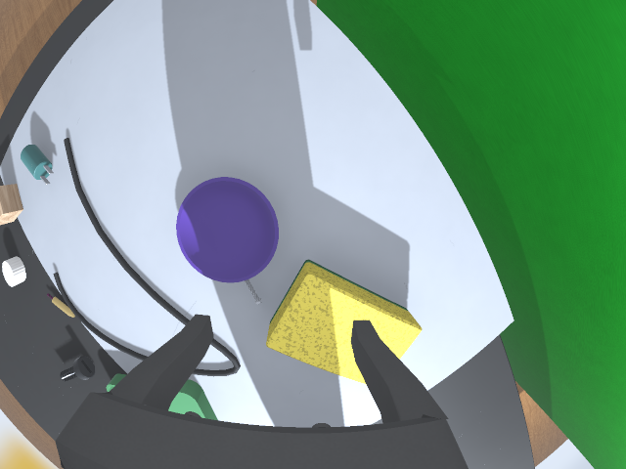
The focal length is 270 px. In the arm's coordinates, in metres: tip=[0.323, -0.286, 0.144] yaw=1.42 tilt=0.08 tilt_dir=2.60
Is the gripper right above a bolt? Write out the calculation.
Bolt: pixel (253, 292)
Spot straight below the gripper: (287, 268)
Gap right in the picture ≈ -0.029 m
Gap up in the picture ≈ -0.021 m
Picture right, in the arm's axes = (cos(yaw), sin(yaw)) = (cos(1.42), sin(1.42)) = (0.150, 0.989)
Picture up, in the arm's axes = (-sin(yaw), cos(yaw)) = (-0.989, 0.150)
Move = gap right × picture right + gap up × picture up = -0.029 × (0.150, 0.989) + (-0.021) × (-0.989, 0.150) = (0.016, -0.032) m
New position = tip + move = (0.323, -0.286) + (0.016, -0.032) = (0.339, -0.318) m
Distance to move = √(0.016² + (-0.032)²) = 0.036 m
Lined up (within 0.02 m)? 0.036 ≥ 0.02, so no
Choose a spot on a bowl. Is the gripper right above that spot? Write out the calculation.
Bowl: pixel (227, 230)
Spot straight below the gripper: (287, 268)
Gap right in the picture ≈ -0.050 m
Gap up in the picture ≈ 0.034 m
Picture right, in the arm's axes = (cos(yaw), sin(yaw)) = (cos(1.42), sin(1.42)) = (0.150, 0.989)
Picture up, in the arm's axes = (-sin(yaw), cos(yaw)) = (-0.989, 0.150)
Move = gap right × picture right + gap up × picture up = -0.050 × (0.150, 0.989) + 0.034 × (-0.989, 0.150) = (-0.041, -0.044) m
New position = tip + move = (0.323, -0.286) + (-0.041, -0.044) = (0.282, -0.330) m
Distance to move = √((-0.041)² + (-0.044)²) = 0.060 m
Lined up (within 0.02 m)? 0.060 ≥ 0.02, so no
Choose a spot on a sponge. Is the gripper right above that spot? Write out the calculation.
Sponge: pixel (330, 320)
Spot straight below the gripper: (287, 268)
Gap right in the picture ≈ 0.033 m
Gap up in the picture ≈ -0.028 m
Picture right, in the arm's axes = (cos(yaw), sin(yaw)) = (cos(1.42), sin(1.42)) = (0.150, 0.989)
Picture up, in the arm's axes = (-sin(yaw), cos(yaw)) = (-0.989, 0.150)
Move = gap right × picture right + gap up × picture up = 0.033 × (0.150, 0.989) + (-0.028) × (-0.989, 0.150) = (0.033, 0.028) m
New position = tip + move = (0.323, -0.286) + (0.033, 0.028) = (0.356, -0.258) m
Distance to move = √(0.033² + 0.028²) = 0.043 m
Lined up (within 0.02 m)? 0.043 ≥ 0.02, so no
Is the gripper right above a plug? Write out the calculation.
Plug: pixel (62, 306)
Spot straight below the gripper: (287, 268)
Gap right in the picture ≈ -0.279 m
Gap up in the picture ≈ -0.061 m
Picture right, in the arm's axes = (cos(yaw), sin(yaw)) = (cos(1.42), sin(1.42)) = (0.150, 0.989)
Picture up, in the arm's axes = (-sin(yaw), cos(yaw)) = (-0.989, 0.150)
Move = gap right × picture right + gap up × picture up = -0.279 × (0.150, 0.989) + (-0.061) × (-0.989, 0.150) = (0.018, -0.285) m
New position = tip + move = (0.323, -0.286) + (0.018, -0.285) = (0.341, -0.571) m
Distance to move = √(0.018² + (-0.285)²) = 0.286 m
Lined up (within 0.02 m)? 0.286 ≥ 0.02, so no
